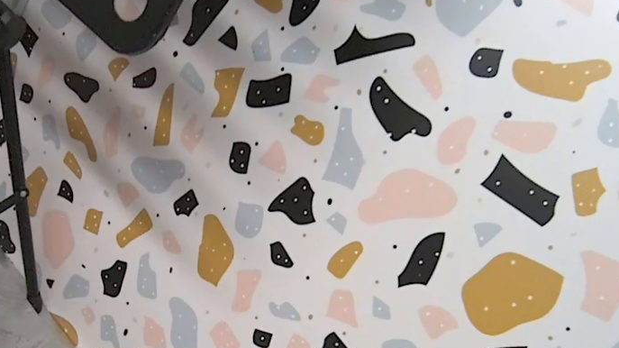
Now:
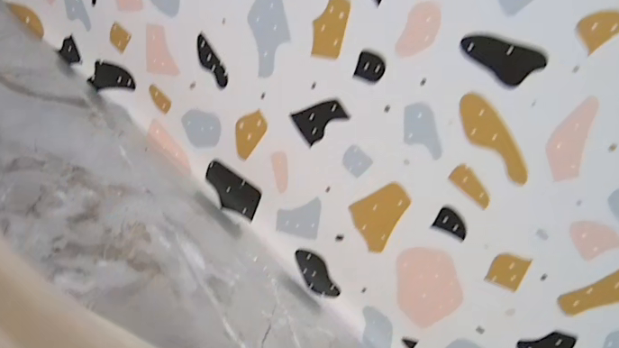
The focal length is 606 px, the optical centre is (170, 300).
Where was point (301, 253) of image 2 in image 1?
out of view
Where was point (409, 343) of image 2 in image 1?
out of view
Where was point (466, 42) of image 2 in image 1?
out of view
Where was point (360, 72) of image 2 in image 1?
out of view
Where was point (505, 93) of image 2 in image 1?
out of view
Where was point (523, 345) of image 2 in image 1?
out of view
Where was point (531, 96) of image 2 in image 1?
out of view
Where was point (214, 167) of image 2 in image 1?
out of view
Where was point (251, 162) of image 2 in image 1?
out of view
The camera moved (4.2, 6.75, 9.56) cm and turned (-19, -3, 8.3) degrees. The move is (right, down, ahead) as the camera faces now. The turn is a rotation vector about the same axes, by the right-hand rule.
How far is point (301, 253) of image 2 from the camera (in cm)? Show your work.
In image 1: out of view, so can't triangulate
Estimated depth ≈ 51.1 cm
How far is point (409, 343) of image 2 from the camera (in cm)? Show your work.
In image 1: out of view, so can't triangulate
Estimated depth ≈ 48.6 cm
